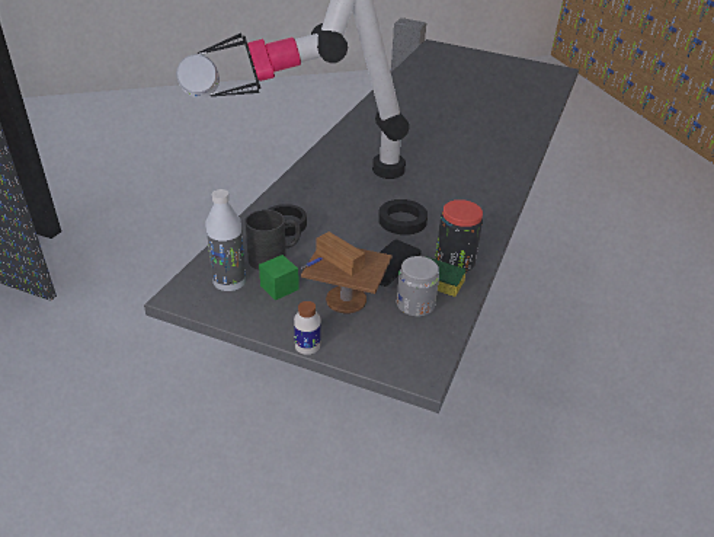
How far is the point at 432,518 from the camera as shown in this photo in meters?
1.965

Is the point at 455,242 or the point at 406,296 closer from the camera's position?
the point at 406,296

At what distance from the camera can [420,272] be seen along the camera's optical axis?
4.007 feet

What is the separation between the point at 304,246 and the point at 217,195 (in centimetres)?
28.3

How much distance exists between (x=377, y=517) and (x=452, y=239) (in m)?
1.037

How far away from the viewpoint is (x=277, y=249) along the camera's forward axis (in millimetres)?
1343

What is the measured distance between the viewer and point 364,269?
1.233 m

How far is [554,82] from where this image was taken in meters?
2.249

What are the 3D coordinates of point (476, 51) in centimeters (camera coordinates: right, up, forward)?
(45.0, 81.8, 245.0)

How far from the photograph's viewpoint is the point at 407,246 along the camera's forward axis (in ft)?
4.714

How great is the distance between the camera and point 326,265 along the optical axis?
4.066 ft

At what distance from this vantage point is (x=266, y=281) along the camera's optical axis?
1.293 m

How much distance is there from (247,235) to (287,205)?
0.212 metres

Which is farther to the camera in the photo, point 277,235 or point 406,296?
point 277,235

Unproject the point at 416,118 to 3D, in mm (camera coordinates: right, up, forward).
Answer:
(180, 452, 1968)

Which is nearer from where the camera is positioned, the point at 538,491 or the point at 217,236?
the point at 217,236

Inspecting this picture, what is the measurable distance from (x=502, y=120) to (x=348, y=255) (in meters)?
1.005
